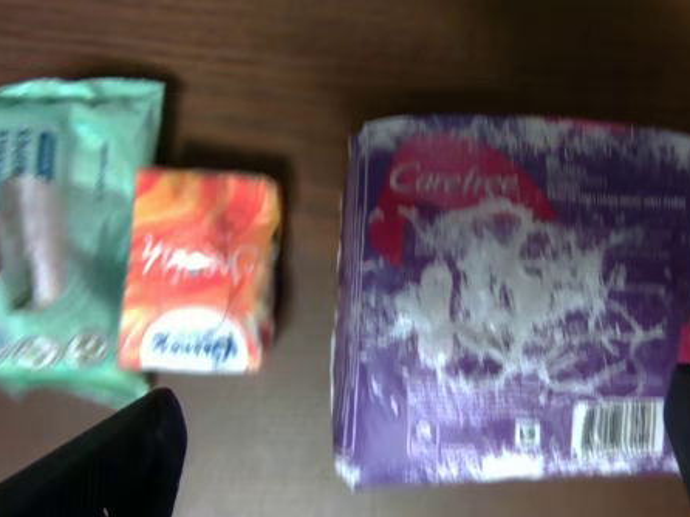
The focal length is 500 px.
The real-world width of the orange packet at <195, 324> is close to 5 centimetres.
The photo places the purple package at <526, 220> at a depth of 16 centimetres.
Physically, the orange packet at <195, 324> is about 7 centimetres in length.
